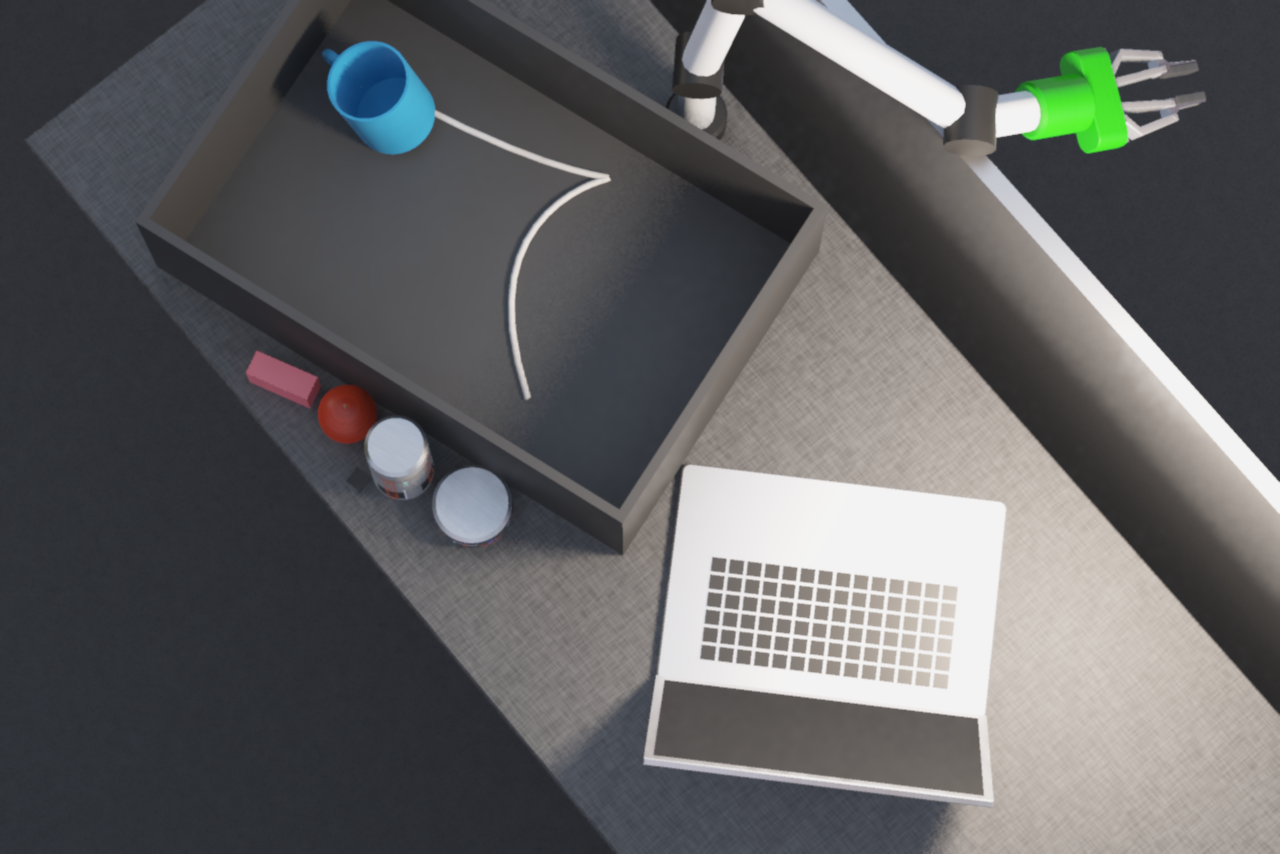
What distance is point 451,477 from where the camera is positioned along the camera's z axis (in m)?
3.654

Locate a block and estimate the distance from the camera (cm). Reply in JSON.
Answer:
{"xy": [283, 379], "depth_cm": 367.2}

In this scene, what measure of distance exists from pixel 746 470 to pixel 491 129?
18.68 inches

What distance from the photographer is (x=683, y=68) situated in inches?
140.69

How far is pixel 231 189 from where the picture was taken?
3.760 m

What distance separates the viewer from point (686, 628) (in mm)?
3640

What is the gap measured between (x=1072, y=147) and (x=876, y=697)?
48.88 inches

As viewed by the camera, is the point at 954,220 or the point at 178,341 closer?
the point at 954,220

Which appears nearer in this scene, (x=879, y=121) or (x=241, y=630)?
(x=879, y=121)

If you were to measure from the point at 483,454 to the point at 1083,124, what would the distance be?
0.714m

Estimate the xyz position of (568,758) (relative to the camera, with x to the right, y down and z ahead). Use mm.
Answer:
(-75, 349, 3620)

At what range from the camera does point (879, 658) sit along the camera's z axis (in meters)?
3.633

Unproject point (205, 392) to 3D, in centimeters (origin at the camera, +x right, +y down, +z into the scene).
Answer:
(-57.4, -4.6, 454.0)

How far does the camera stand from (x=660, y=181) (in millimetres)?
3763

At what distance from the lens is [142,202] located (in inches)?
148.00

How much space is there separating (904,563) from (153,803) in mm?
1229

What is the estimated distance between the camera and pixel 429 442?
3.698 metres
